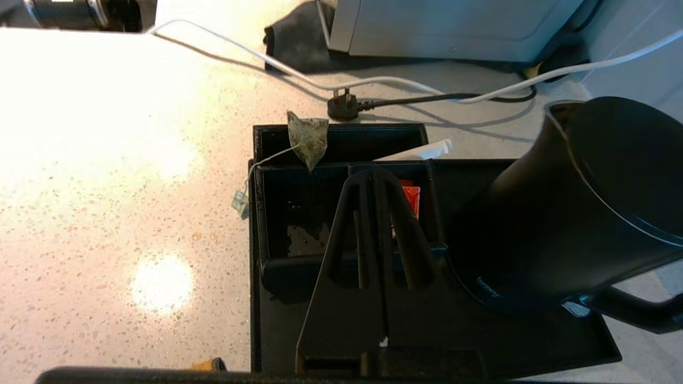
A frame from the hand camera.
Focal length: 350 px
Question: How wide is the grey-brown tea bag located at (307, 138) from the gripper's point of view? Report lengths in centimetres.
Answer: Somewhere near 3.0 centimetres.

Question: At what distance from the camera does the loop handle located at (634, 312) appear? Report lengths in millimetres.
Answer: The depth is 296 millimetres.

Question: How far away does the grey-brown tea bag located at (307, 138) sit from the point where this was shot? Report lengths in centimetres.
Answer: Around 27.2 centimetres.

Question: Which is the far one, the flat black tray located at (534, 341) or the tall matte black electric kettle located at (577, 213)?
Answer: I think the flat black tray.

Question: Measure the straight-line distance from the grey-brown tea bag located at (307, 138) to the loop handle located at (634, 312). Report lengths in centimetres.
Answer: That's roughly 31.7 centimetres.

